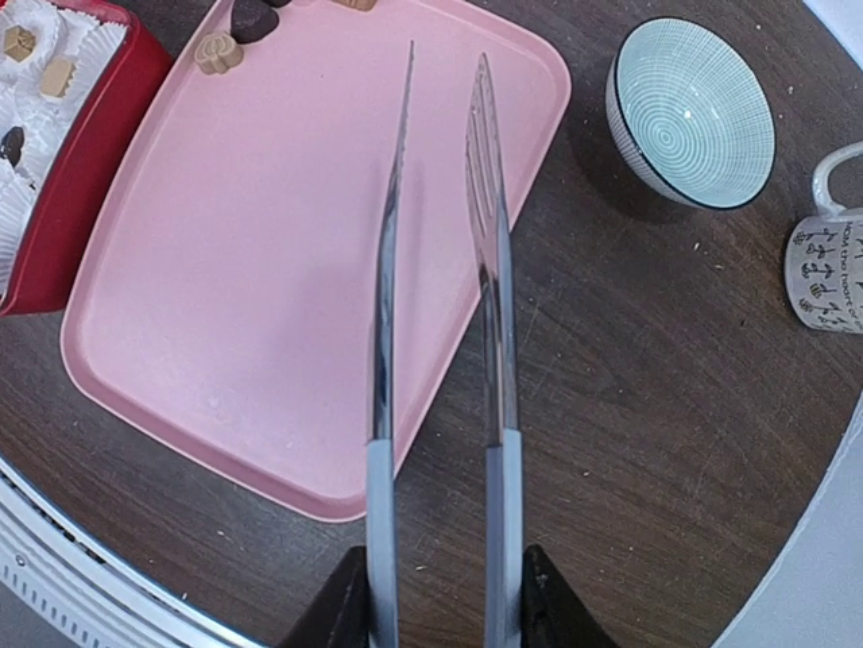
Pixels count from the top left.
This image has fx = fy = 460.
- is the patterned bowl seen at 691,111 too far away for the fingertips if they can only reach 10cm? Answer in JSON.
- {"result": true}
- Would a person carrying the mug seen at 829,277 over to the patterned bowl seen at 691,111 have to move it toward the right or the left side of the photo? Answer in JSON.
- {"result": "left"}
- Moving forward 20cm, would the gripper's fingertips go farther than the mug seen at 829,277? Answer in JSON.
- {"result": true}
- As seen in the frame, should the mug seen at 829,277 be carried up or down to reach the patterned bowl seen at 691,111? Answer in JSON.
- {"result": "up"}
